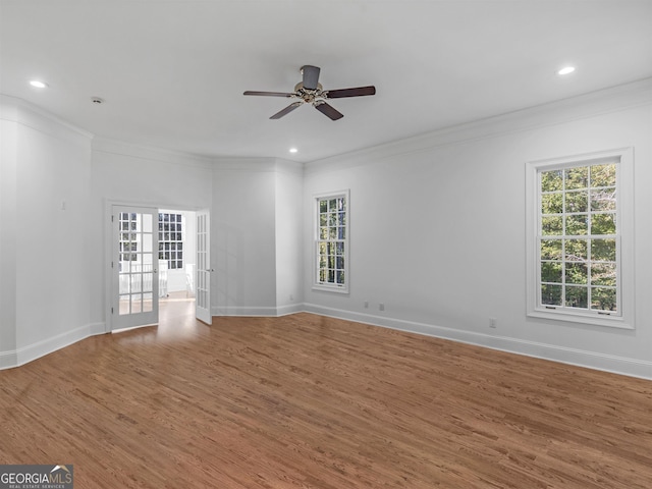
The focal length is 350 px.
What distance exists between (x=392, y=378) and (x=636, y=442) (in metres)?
1.88

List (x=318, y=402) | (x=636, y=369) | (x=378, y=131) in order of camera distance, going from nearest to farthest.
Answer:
(x=318, y=402) < (x=636, y=369) < (x=378, y=131)

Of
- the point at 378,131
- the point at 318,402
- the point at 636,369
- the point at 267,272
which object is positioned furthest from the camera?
the point at 267,272

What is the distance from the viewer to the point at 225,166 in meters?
6.65

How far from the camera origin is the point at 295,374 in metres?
3.73

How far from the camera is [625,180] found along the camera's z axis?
3.73m

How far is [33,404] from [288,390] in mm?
2162

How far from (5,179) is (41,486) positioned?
3.42 metres

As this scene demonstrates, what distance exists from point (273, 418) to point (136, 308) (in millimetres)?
4115

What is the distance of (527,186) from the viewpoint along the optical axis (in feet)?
14.3

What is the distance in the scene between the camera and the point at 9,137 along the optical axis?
396cm

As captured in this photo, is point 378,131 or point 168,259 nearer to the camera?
point 378,131

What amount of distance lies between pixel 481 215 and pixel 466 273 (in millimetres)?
819

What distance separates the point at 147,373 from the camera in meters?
3.75

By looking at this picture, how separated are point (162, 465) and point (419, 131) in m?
4.87

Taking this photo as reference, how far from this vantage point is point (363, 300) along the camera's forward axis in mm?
6160

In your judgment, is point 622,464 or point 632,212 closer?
point 622,464

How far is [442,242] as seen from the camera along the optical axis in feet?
17.0

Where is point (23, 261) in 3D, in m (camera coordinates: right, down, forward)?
(-3.50, 0.19, 4.11)

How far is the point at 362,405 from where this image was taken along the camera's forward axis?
3.03m

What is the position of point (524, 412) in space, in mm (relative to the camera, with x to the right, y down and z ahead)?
(1638, 1385, 2928)

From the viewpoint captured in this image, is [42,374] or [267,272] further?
[267,272]

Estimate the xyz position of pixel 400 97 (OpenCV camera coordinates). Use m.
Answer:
(0.84, -1.64, 3.96)
